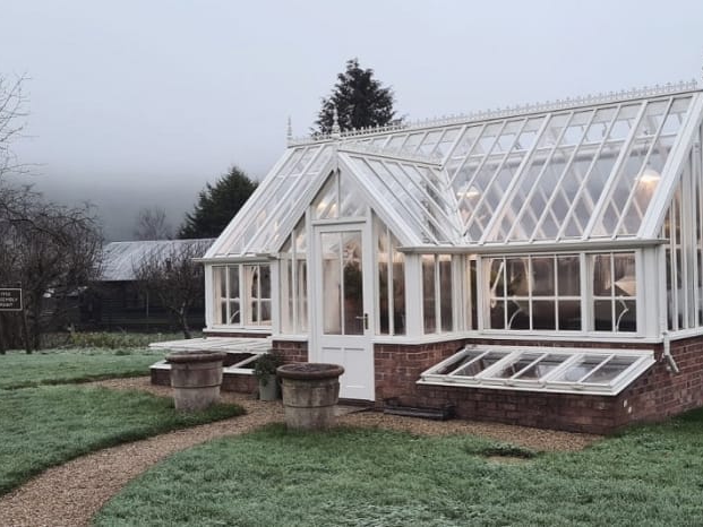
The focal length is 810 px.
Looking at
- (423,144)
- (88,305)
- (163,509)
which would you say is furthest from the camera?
(88,305)

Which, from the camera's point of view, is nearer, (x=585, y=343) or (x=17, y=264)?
(x=585, y=343)

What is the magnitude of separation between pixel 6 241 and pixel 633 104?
2156 centimetres

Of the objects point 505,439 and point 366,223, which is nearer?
point 505,439

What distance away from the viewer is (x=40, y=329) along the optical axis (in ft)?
90.9

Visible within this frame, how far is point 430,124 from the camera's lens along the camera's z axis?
629 inches

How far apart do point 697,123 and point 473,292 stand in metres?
4.42

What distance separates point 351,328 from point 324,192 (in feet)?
7.29

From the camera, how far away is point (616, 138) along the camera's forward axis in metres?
13.1

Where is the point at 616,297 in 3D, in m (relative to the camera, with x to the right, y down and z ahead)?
(3.83, 0.50, 11.64)

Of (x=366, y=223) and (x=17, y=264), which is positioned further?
(x=17, y=264)

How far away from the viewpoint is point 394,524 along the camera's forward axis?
676cm

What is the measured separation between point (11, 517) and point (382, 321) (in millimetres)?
6277

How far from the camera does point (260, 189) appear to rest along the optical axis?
54.2ft

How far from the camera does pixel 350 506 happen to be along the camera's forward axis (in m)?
7.29

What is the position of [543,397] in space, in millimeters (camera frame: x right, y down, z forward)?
(2575, 1795, 10780)

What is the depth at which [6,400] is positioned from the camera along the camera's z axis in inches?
509

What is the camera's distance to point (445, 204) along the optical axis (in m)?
13.8

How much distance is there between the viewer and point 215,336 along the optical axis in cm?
1624

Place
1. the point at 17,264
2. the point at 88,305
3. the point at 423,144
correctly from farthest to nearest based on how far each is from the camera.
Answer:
the point at 88,305 > the point at 17,264 > the point at 423,144

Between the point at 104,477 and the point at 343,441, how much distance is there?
9.30 feet

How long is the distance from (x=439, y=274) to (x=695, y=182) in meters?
4.36

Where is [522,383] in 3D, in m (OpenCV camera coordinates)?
(2.31, 1.63, 10.89)
